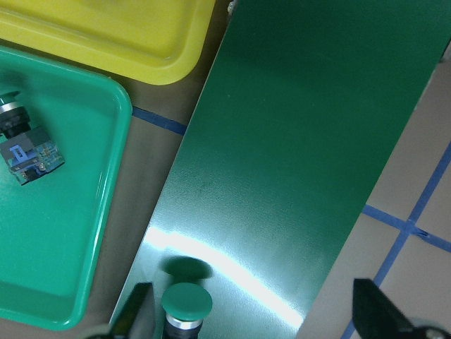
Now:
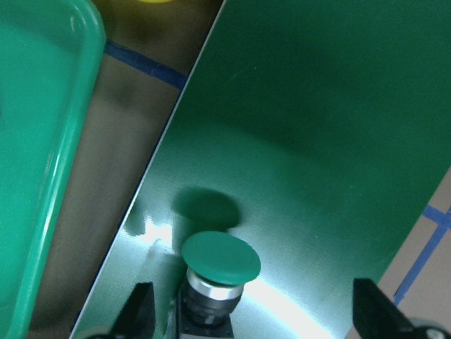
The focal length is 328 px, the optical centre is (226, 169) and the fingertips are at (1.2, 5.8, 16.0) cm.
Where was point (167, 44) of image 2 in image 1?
[175, 106]
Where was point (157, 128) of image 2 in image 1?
[170, 164]
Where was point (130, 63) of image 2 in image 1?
[150, 121]
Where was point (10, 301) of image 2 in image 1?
[73, 291]
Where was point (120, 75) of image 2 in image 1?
[144, 130]
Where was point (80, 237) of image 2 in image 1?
[119, 246]
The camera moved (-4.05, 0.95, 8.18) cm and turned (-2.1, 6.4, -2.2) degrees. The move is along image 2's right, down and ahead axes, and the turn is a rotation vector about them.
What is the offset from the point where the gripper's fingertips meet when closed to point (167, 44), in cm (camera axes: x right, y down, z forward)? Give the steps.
Match in image 1: (175, 106)
Lens distortion: small
Corrected for the turn = (175, 106) rotated by (2.1, -6.4, 2.2) degrees = (139, 89)
Parallax in y = 89 − 44 = 45 px
Pixels from centre = 89 − 169 = -80 px
Depth = (focal length × move down − pixels from centre × move ahead) / parallax = (328 × 0.95 − (-80) × 8.18) / 45 = (311.6 − (-654.4)) / 45 = 966 / 45 = 21.5 cm
Right of the camera = (x − centre x) × depth / focal length = (167 − 226) × 21.5 / 328 = -3.9 cm
Down from the camera = (y − centre y) × depth / focal length = (44 − 169) × 21.5 / 328 = -8.2 cm
Offset = (right, down, depth) − fingertips = (-3.9, -8.2, 21.5) − (1.2, 5.8, 16.0) = (-5.1, -14.0, 5.5) cm
Between the fingers? no
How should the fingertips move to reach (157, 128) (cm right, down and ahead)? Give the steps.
Match in image 1: (170, 164)
Lens distortion: small
Corrected for the turn = (170, 164) rotated by (2.1, -6.4, 2.2) degrees = (132, 149)
Parallax in x = 132 − 157 = -25 px
Pixels from centre = 132 − 226 = -94 px
Depth = (focal length × move right − pixels from centre × move ahead) / parallax = (328 × (-4.05) − (-94) × 8.18) / (-25) = (-1328.4 − (-768.92)) / (-25) = -559.48 / (-25) = 22.4 cm
Right of the camera = (x − centre x) × depth / focal length = (157 − 226) × 22.4 / 328 = -4.7 cm
Down from the camera = (y − centre y) × depth / focal length = (128 − 169) × 22.4 / 328 = -2.8 cm
Offset = (right, down, depth) − fingertips = (-4.7, -2.8, 22.4) − (1.2, 5.8, 16.0) = (-5.9, -8.6, 6.4) cm
Between the fingers? no
